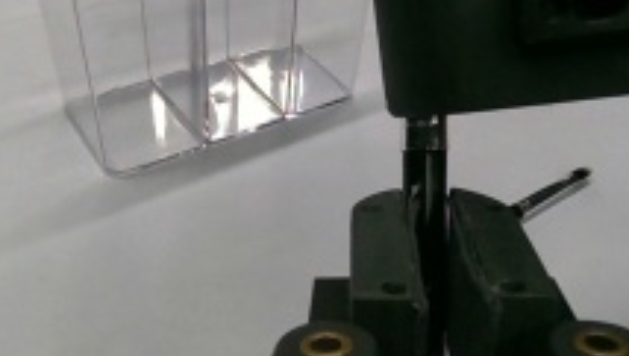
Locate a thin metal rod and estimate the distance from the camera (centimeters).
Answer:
(559, 186), 28.3 centimeters

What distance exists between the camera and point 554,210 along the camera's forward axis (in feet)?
0.908

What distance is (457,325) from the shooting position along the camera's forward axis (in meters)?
0.083

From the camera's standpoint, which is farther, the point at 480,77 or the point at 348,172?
the point at 348,172

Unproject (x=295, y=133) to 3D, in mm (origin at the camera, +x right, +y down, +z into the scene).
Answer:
(-8, -20, 300)

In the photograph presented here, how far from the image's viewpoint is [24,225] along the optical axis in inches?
9.68

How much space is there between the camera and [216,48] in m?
0.255

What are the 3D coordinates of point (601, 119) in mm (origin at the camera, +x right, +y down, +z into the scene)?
(154, -32, 333)

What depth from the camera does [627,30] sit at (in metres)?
0.075

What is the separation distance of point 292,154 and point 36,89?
12.3 centimetres

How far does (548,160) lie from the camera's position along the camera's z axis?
0.992 feet

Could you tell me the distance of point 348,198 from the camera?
0.890 feet

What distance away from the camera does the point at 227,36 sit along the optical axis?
254mm

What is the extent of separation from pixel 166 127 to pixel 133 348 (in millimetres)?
94

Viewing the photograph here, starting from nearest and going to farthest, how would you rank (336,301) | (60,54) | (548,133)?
(336,301)
(60,54)
(548,133)

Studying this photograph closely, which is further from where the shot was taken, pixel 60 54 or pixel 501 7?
pixel 60 54

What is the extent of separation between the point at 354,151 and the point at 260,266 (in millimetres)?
81

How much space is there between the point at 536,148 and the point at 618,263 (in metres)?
0.075
